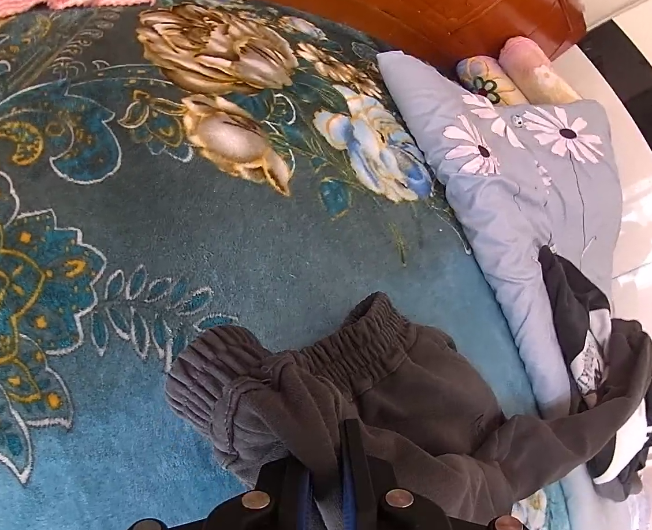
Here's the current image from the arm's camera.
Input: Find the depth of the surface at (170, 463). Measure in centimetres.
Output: 15.0 cm
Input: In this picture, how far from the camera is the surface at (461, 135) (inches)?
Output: 18.2 in
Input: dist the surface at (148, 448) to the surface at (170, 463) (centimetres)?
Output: 1.4 cm
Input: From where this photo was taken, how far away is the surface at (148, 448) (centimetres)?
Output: 14.7 cm
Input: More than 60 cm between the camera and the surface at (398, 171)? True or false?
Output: false
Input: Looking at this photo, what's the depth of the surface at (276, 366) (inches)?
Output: 4.8 in
